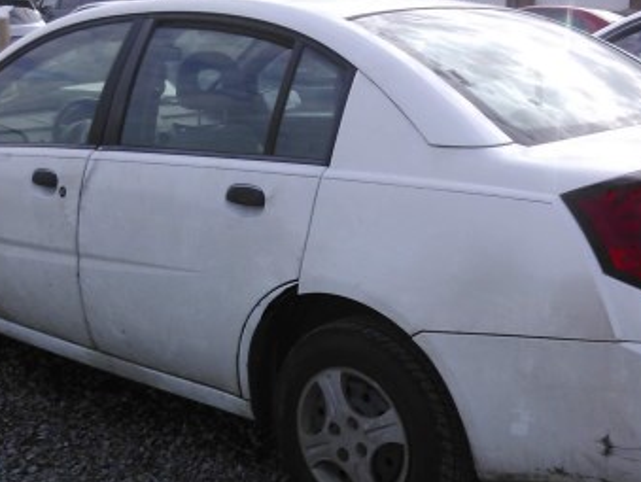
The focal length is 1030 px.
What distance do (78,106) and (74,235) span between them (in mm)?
508

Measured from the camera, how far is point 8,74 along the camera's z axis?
13.8 ft

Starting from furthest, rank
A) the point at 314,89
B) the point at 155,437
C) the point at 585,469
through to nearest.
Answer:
the point at 155,437 > the point at 314,89 > the point at 585,469

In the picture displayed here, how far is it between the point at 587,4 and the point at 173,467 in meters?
27.2

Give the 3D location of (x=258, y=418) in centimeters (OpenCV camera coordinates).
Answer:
(-19, 55, 318)

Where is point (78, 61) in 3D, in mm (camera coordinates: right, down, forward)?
(-884, -657, 3871)

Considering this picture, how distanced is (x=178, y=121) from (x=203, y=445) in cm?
115

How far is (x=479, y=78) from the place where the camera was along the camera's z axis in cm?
295

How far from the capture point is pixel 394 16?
3.25 meters

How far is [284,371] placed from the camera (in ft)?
9.81

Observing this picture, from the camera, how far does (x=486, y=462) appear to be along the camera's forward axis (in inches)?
102

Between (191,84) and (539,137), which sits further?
(191,84)

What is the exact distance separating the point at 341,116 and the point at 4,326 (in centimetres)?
188

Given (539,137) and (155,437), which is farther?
(155,437)

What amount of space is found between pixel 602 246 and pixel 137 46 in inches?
75.5

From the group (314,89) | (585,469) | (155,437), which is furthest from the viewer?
(155,437)

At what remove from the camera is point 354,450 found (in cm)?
287

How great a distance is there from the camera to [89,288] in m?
3.56

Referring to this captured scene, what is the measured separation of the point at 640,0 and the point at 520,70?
84.6 ft

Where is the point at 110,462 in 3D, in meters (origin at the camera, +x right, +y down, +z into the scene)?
(-0.72, 0.76, 3.56)

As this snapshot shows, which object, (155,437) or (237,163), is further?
(155,437)

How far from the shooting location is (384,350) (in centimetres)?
269

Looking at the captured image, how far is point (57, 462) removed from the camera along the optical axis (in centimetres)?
357
